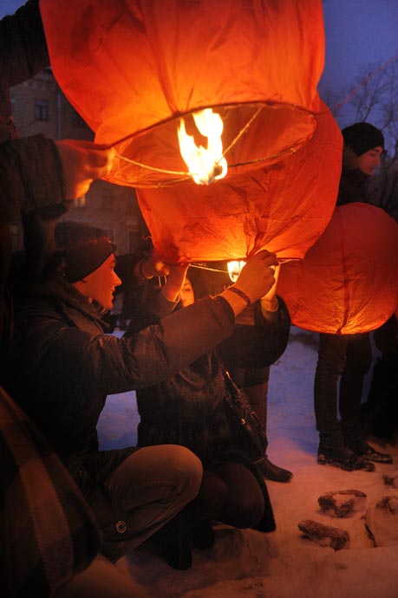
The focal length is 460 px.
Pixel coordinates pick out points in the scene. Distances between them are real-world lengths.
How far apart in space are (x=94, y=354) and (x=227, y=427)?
1.26 m

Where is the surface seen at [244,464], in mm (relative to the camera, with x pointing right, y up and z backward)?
(244, -894, -2516)

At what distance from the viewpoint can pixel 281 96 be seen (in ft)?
4.24

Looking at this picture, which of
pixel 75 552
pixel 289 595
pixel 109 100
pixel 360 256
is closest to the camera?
pixel 75 552

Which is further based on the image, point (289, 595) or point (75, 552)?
point (289, 595)

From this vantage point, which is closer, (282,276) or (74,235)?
(74,235)

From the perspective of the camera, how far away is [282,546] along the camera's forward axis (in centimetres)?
244

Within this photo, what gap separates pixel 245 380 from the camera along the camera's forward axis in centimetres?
341

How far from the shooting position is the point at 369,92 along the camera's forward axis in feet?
55.9

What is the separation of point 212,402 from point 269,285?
1.02 metres

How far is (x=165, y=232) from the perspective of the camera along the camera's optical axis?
2.07 meters

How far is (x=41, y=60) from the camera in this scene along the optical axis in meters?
1.88

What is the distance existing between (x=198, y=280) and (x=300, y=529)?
1576 mm

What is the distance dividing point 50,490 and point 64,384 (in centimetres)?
51

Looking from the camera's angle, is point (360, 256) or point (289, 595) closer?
point (289, 595)

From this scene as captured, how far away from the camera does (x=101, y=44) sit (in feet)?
4.16

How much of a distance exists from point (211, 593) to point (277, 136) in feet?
6.45

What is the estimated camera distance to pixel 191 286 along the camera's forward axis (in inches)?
112

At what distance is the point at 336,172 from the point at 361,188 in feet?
4.15

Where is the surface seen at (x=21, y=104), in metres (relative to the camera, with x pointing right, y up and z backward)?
(-7.13, 7.81, -18.66)

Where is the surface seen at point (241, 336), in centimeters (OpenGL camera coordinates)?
(25, -22, -275)

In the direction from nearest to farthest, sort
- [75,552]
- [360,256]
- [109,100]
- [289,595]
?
[75,552]
[109,100]
[289,595]
[360,256]

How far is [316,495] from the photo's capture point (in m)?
3.03
